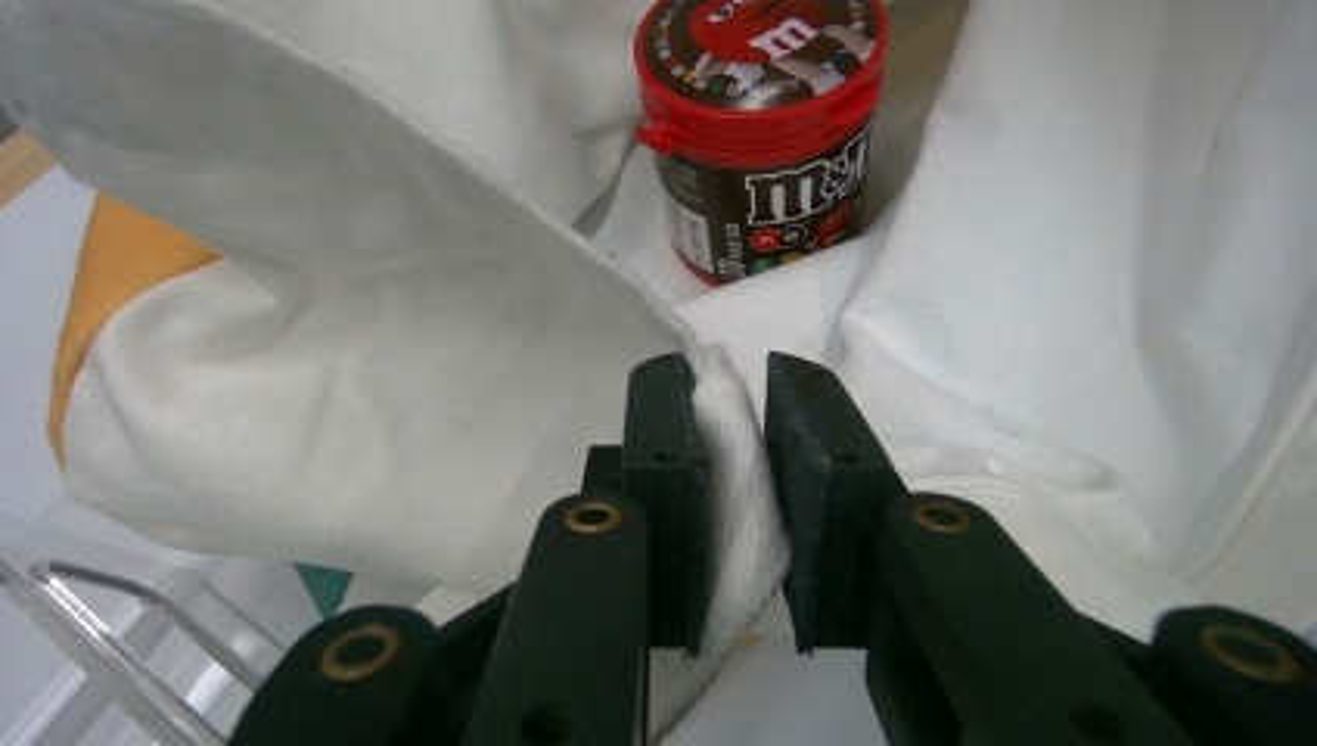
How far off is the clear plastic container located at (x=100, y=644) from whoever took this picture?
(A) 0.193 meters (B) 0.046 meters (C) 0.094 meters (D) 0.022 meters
A
